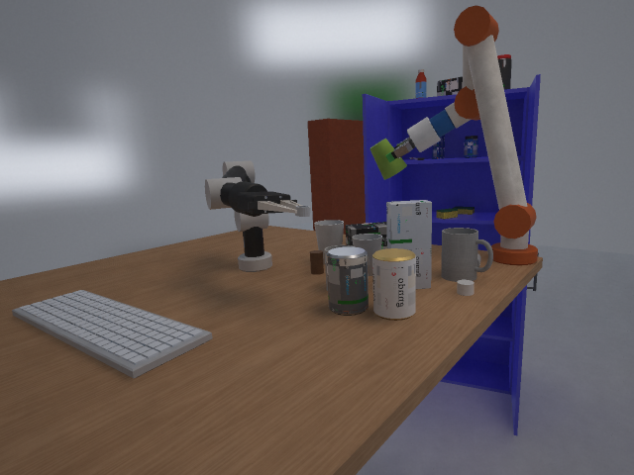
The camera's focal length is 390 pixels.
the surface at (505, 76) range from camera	1656 millimetres
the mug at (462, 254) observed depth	811 millimetres
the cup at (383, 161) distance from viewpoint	1089 millimetres
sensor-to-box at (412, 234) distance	771 millimetres
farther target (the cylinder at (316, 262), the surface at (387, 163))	the surface at (387, 163)
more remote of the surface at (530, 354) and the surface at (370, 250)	the surface at (530, 354)
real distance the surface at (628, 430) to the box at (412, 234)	1649 millimetres
